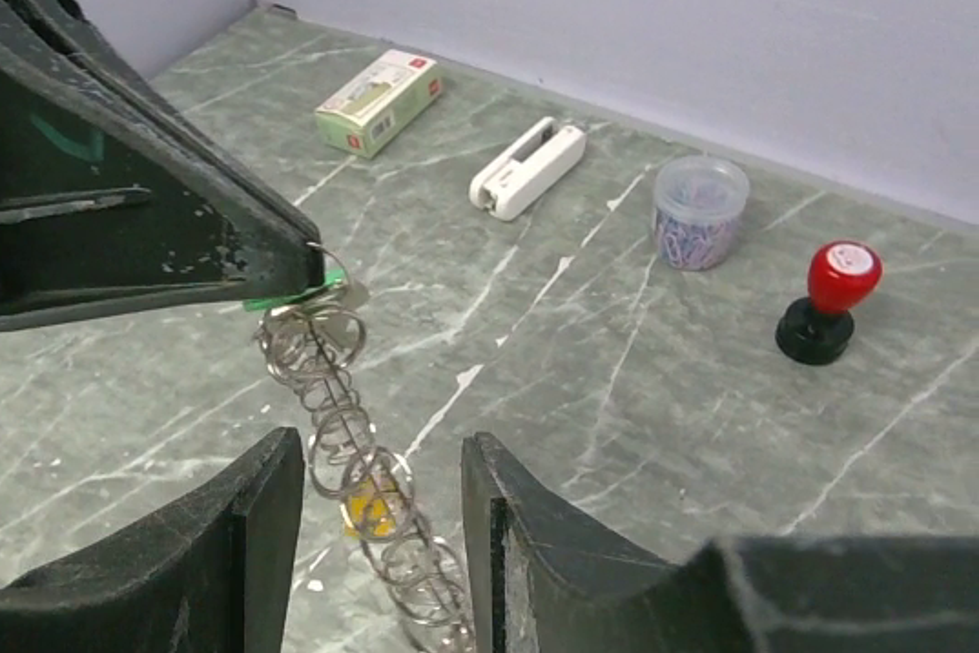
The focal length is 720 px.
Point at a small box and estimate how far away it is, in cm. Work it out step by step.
Position in the image: (378, 104)
Endpoints: (331, 145), (429, 58)
Size in pixels = √((429 - 331)² + (145 - 58)²) = 131 px
True size ≈ 12.0 cm
Depth = focal length · true size / size in pixels = 720 · 12.0 / 131 = 66.0 cm
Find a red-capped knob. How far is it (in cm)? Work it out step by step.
Position in the image: (846, 269)
Endpoints: (845, 241), (845, 310)
Size in pixels = 310 - 241 = 69 px
True size ≈ 3.9 cm
Depth = focal length · true size / size in pixels = 720 · 3.9 / 69 = 40.7 cm
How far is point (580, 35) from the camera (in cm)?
61.4
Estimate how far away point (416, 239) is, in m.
0.557
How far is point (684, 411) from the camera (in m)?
0.438
